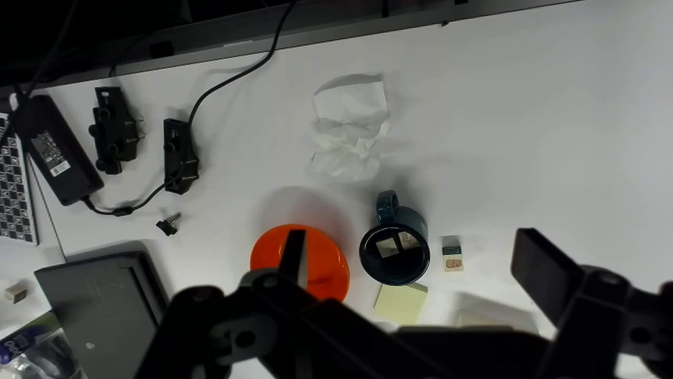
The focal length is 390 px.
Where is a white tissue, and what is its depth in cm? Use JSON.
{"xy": [351, 106], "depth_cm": 56.8}
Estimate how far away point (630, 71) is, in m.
0.495
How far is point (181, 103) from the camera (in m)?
0.629
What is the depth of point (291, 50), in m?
0.569
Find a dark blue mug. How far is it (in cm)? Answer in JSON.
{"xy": [393, 245], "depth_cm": 59.9}
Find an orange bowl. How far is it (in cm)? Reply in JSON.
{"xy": [328, 266], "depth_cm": 67.0}
